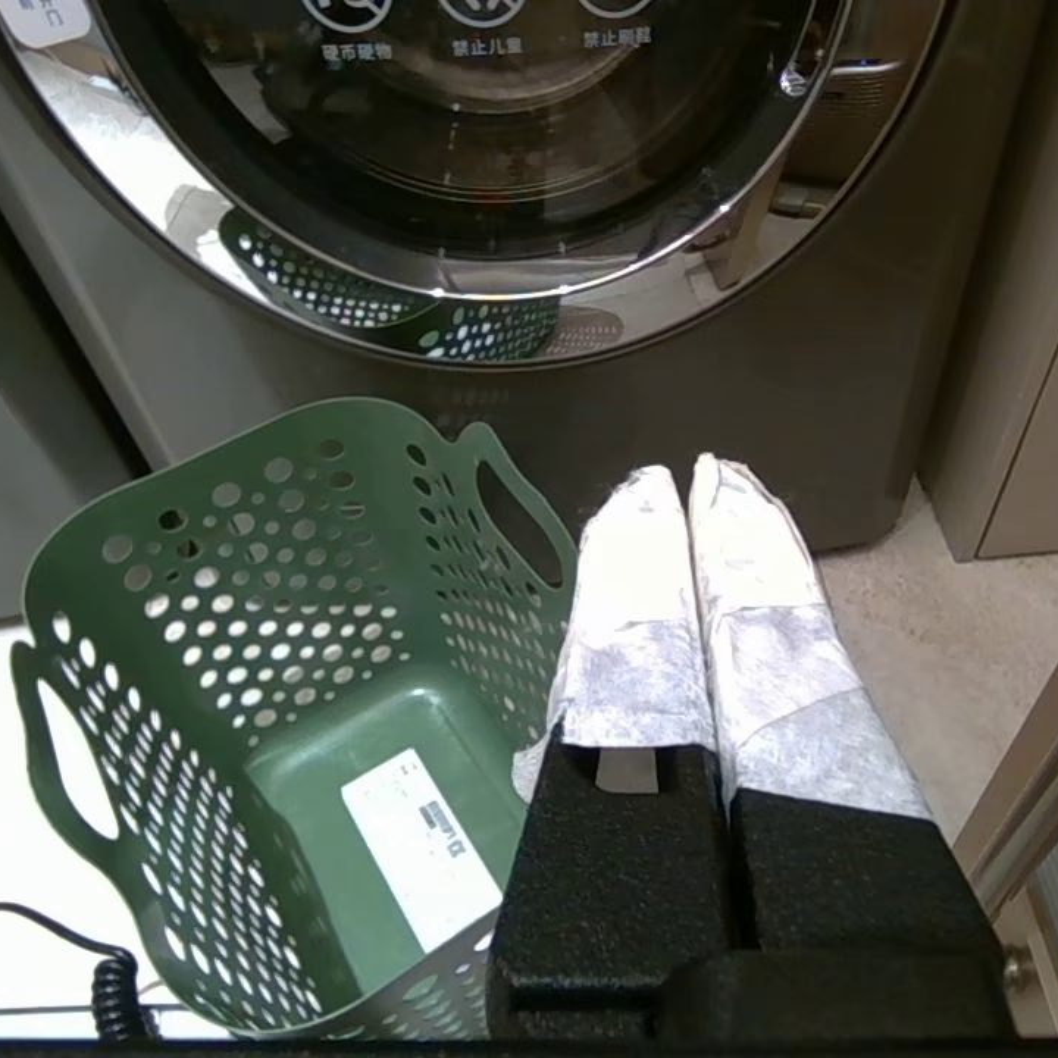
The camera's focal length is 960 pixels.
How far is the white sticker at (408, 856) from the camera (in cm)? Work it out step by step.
Physical size ≈ 6.7 cm
Opposite edges: (381, 872), (459, 827)
Apparent size = √((459 - 381)² + (872 - 827)²) = 90 px
Depth = focal length · physical size / apparent size = 960 · 6.7 / 90 = 71.5 cm
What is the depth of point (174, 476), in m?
0.61
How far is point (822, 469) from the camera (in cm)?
79.8
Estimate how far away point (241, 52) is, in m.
0.51
